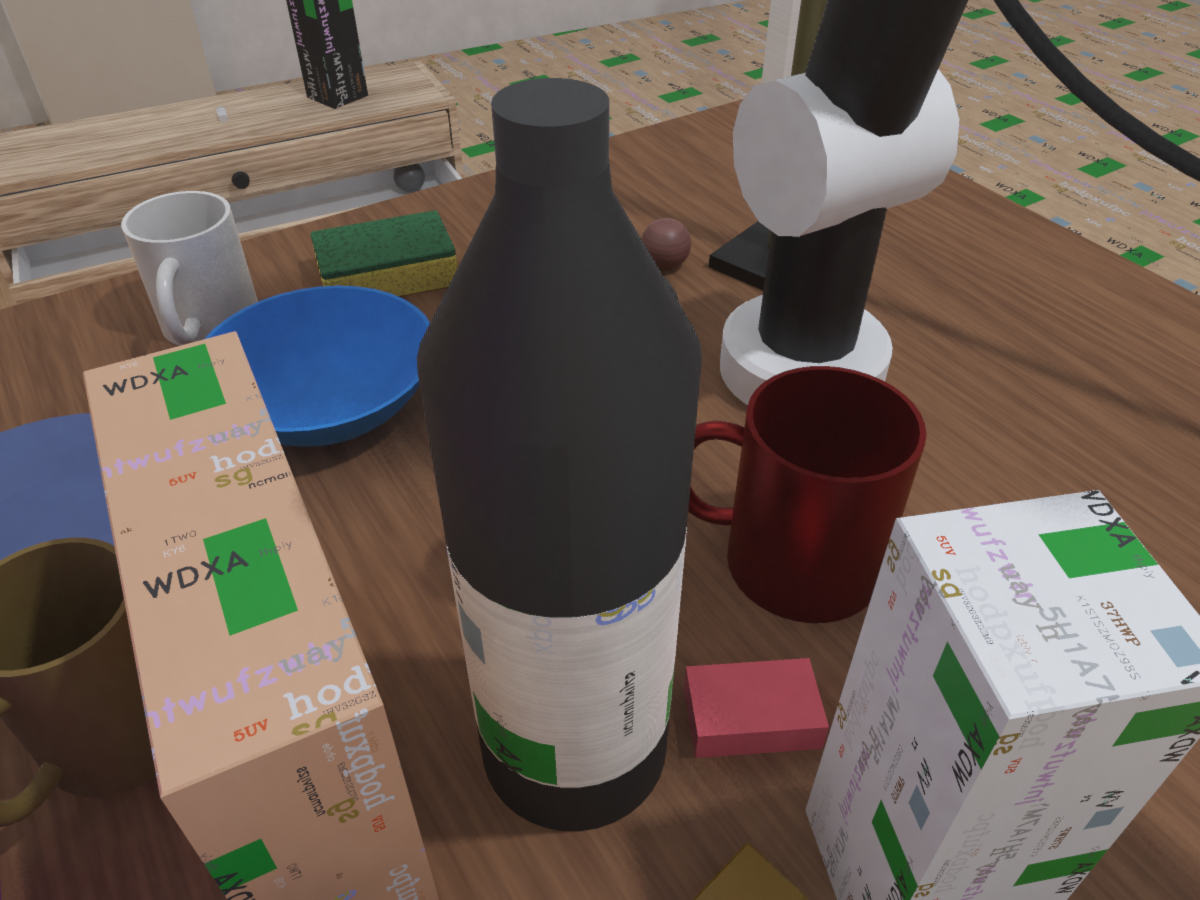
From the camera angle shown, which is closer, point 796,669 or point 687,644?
point 796,669

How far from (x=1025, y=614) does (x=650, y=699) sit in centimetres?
15.5

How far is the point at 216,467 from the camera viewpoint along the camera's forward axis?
34.3 centimetres

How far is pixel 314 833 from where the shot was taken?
0.296 meters

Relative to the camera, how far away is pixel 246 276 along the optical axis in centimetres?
68.2

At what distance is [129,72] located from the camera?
246.3cm

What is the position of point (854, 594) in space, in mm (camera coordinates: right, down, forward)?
(132, 75, 491)

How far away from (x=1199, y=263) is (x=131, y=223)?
7.086ft

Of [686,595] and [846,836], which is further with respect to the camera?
[686,595]

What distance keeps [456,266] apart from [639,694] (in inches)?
17.79

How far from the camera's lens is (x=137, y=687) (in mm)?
406

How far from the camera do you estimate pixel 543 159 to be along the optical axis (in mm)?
234

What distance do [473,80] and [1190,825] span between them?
2.762 meters

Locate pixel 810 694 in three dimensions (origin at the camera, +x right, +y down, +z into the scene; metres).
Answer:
(0.100, 0.116, 0.448)

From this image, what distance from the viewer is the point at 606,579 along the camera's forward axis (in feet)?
0.997

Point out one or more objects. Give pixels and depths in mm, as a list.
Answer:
- bottle (563,467): 266 mm
- mug (808,517): 450 mm

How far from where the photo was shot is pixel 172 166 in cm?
146.8

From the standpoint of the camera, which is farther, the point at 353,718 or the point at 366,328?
the point at 366,328
